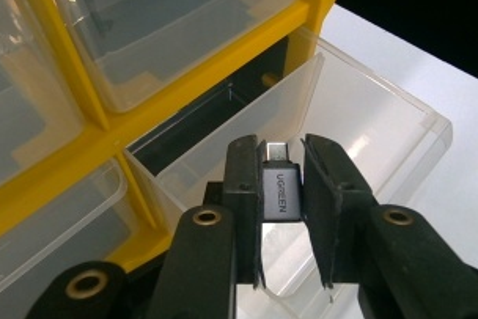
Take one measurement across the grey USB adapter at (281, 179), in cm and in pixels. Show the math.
Actual span ≈ 2.2 cm
Edges: (281, 143), (281, 220)
Apparent span = 220 - 143 = 77 px
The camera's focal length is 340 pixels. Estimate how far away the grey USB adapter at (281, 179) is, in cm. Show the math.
Depth = focal length × actual span / apparent span = 340 × 2.2 / 77 = 9.7 cm
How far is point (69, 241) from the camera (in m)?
0.158
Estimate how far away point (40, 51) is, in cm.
9.9
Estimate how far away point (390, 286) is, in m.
0.060
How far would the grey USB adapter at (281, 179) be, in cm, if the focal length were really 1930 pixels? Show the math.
Depth = focal length × actual span / apparent span = 1930 × 2.2 / 77 = 55.1 cm
